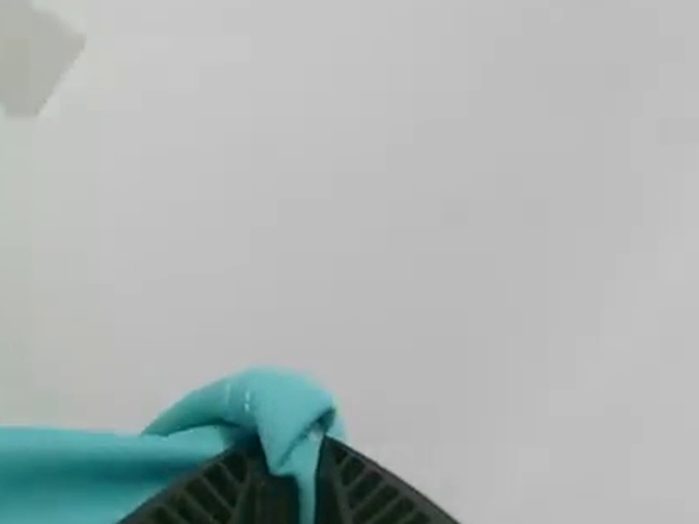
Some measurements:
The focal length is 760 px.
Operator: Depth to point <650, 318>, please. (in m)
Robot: Its depth is about 0.495 m.
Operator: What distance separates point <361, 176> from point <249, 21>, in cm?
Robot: approx 12.4 cm
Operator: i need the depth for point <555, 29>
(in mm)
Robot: Maybe 507 mm.
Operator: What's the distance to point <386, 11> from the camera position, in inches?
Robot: I'd estimate 20.1 in.
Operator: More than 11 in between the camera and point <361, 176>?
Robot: yep
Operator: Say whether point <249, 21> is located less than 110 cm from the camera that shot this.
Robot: yep
